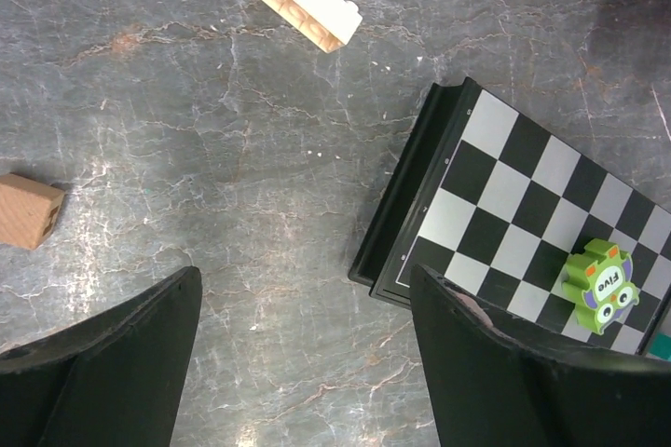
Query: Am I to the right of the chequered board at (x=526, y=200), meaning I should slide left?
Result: no
